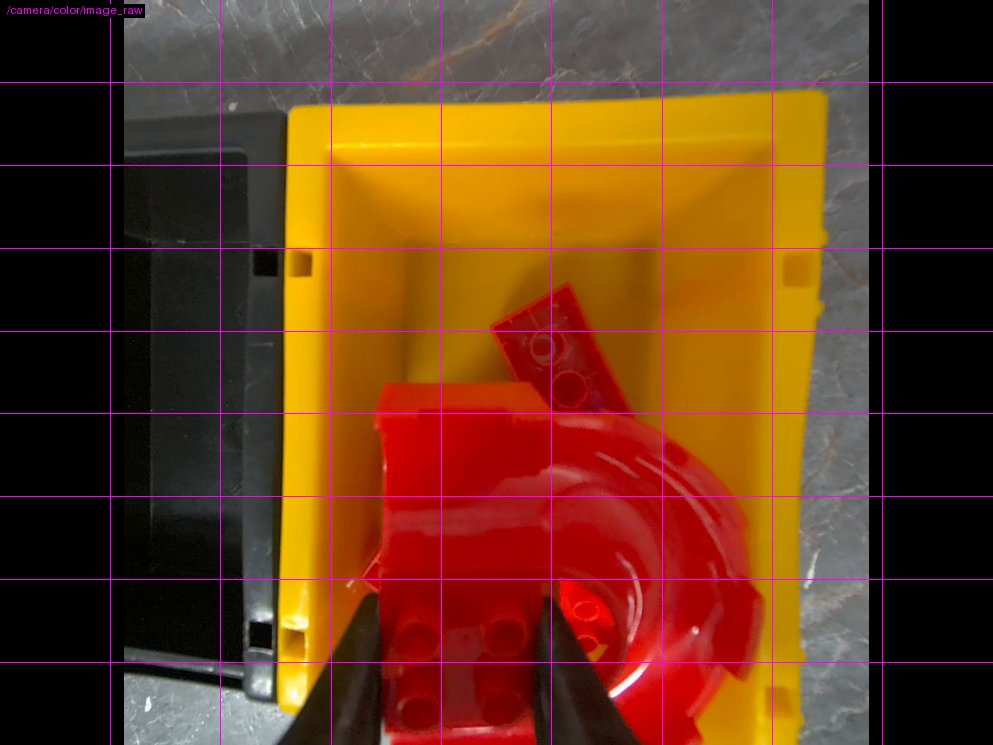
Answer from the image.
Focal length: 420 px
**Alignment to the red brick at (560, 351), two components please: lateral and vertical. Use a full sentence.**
Lining up the fingers on the red brick at (560, 351) means moving them 3.7cm right and 2.8cm up.

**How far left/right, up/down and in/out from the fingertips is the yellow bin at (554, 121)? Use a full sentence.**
My fingers reach the yellow bin at (554, 121) once I move 2.2cm right, 9.3cm up and 4.5cm forward.

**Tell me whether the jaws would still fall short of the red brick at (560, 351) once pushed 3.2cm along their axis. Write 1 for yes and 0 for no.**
1

